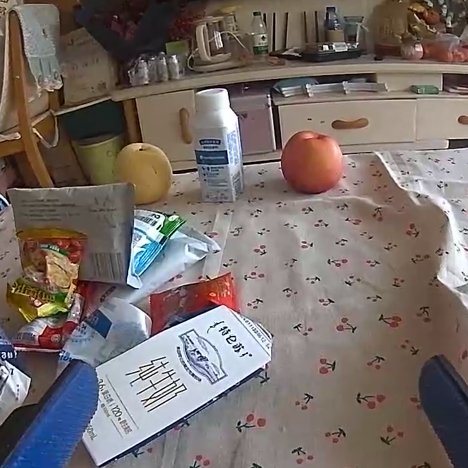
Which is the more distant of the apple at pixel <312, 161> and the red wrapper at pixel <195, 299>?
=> The apple
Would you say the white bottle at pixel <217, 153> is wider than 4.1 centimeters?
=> Yes
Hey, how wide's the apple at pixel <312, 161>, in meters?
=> 0.076 meters
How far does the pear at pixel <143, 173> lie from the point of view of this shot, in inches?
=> 18.8 inches
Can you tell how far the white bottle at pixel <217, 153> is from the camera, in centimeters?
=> 45.2 centimeters
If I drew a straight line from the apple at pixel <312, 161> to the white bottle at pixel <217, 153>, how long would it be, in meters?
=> 0.111 meters
